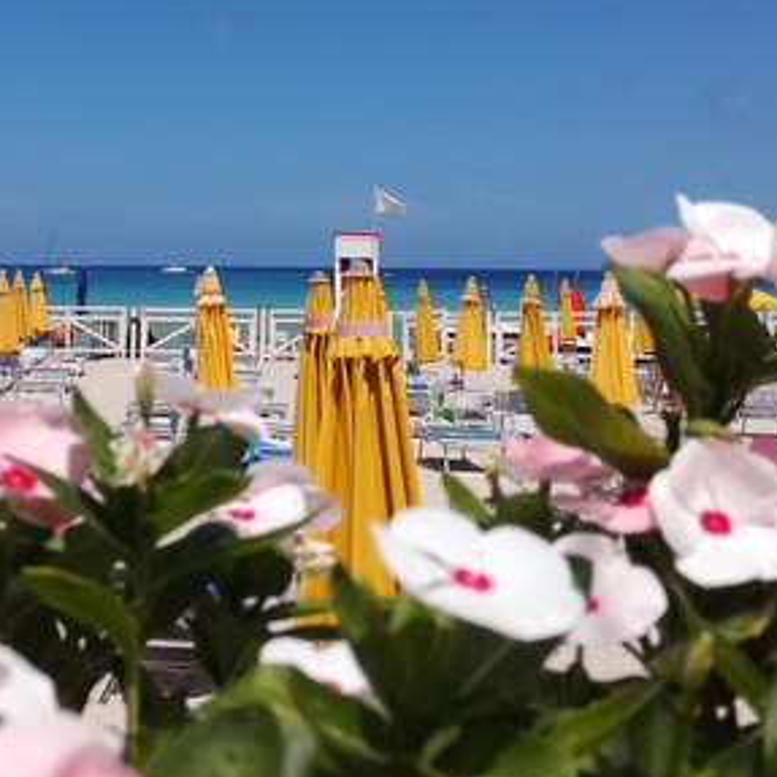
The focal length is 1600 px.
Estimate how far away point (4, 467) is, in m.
0.35
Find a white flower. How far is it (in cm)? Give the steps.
Location: (483, 572)
Edges: (374, 531), (583, 613)
Apparent span = √((583 − 374)² + (613 − 531)²) = 225 px
Physical span ≈ 4.0 cm
Distance = focal length × physical span / apparent span = 1600 × 4.0 / 225 = 28.4 cm
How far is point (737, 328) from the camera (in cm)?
35.5
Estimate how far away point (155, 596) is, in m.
0.35
